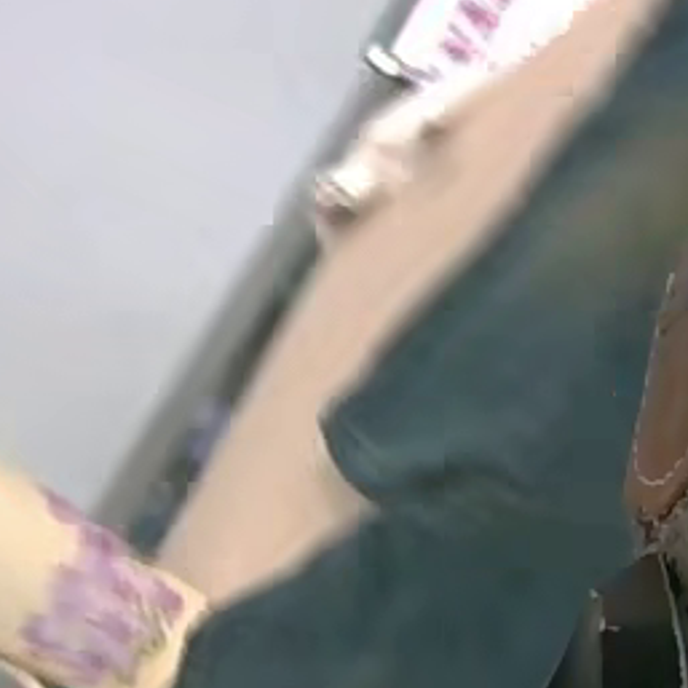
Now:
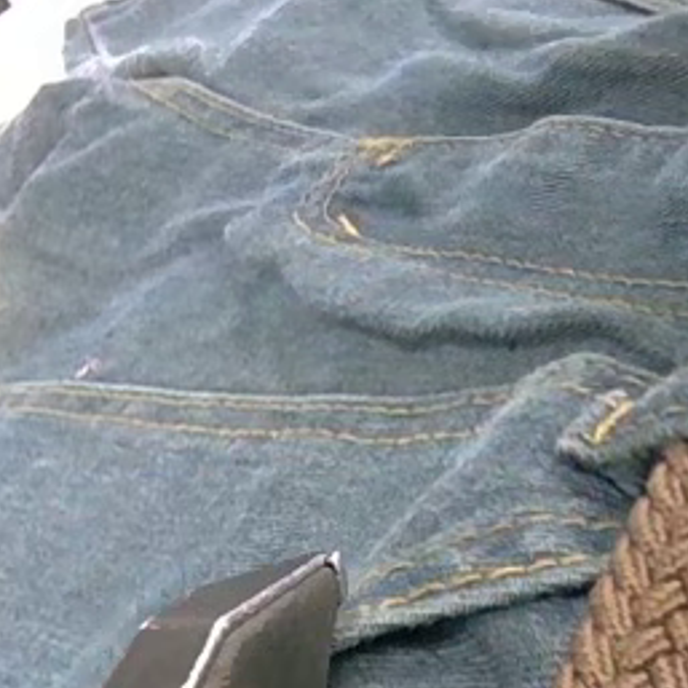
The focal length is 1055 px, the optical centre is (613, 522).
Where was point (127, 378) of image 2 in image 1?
out of view
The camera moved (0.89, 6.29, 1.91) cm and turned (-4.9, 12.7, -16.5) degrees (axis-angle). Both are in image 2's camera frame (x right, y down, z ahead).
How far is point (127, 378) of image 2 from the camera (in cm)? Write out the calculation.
Same point in image 1: out of view, so can't triangulate
Depth ~ 20.6 cm
